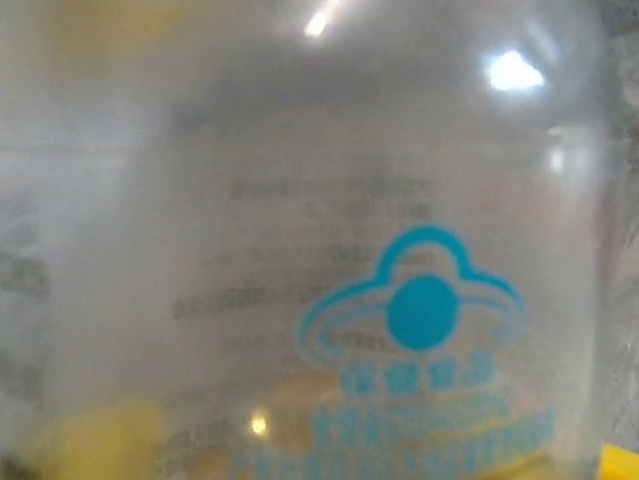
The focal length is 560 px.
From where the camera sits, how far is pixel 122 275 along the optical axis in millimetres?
40

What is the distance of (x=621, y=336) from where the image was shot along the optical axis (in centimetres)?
32.3

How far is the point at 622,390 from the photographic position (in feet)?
0.988

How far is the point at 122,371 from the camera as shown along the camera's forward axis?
3.9 cm

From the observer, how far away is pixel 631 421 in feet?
0.947

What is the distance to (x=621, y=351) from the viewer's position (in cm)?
31.6

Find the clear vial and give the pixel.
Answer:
[281,251]

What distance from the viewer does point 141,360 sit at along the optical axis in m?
0.039
